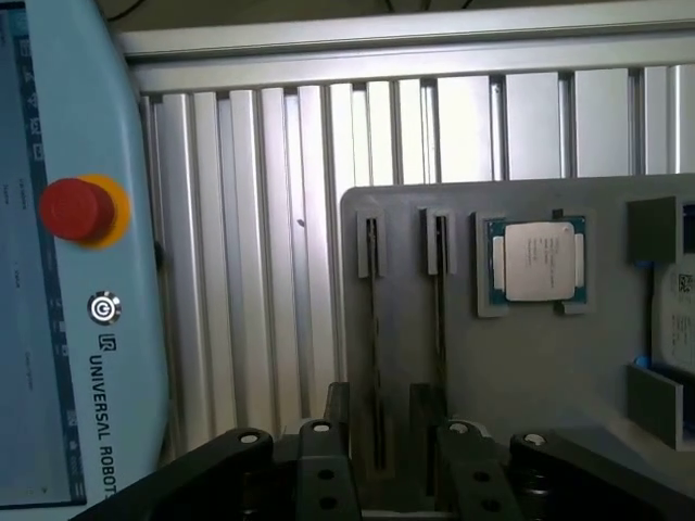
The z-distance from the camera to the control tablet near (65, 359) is 223 mm.
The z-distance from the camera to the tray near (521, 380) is 246 mm.
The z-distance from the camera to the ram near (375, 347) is 244 mm.
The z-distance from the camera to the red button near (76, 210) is 193 mm.
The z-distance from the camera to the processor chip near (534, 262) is 229 mm.
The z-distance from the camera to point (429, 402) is 130 mm.
